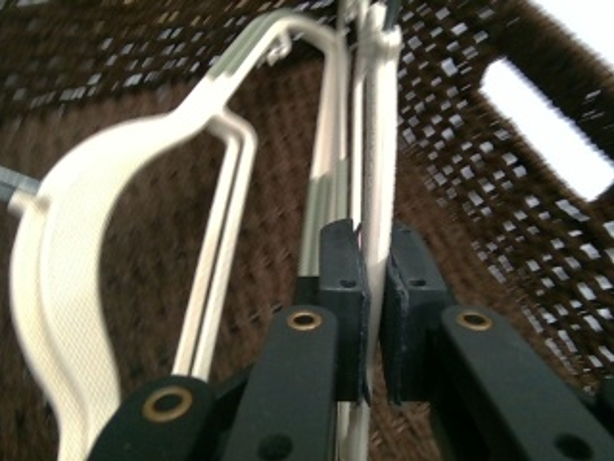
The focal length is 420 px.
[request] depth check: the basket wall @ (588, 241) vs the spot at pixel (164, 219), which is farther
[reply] My answer is the spot at pixel (164, 219).
